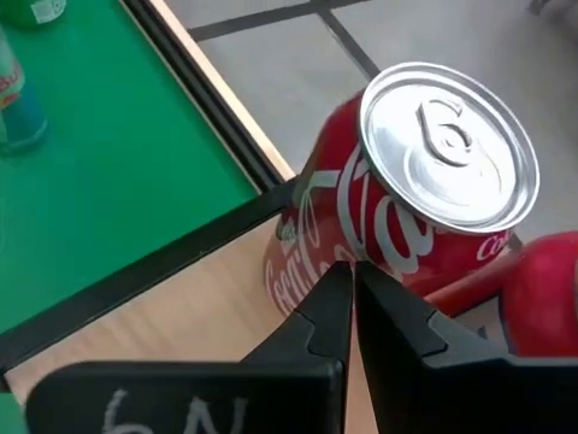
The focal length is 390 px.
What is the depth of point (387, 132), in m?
0.10
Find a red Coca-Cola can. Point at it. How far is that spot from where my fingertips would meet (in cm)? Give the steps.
Where the fingertips would meet: pixel (360, 281), depth ≈ 10.9 cm
Red Coca-Cola can: pixel (408, 206), depth ≈ 9.5 cm
Ahead = object depth − fingertip depth = 9.5 − 10.9 = -1.4 cm
Right of the fingertips ≈ 1.0 cm
Down from the fingertips ≈ -2.0 cm
Straight-line distance = √(ahead² + right² + down²) = √((-1.4)² + 1.0² + (-2.0)²) = 2.6 cm
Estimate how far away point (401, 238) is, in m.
0.10
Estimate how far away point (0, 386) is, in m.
0.15
